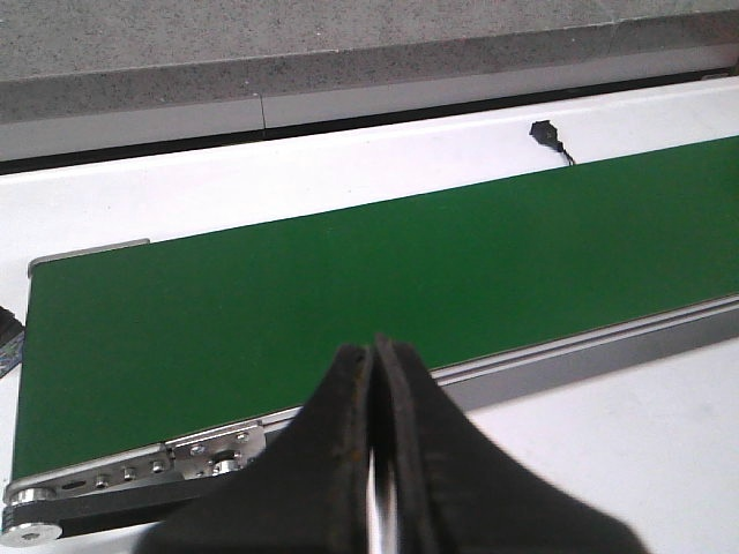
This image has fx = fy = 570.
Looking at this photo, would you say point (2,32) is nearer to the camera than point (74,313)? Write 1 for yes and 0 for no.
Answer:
0
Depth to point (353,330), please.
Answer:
That's 0.366 m.
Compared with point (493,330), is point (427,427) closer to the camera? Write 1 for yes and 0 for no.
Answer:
1
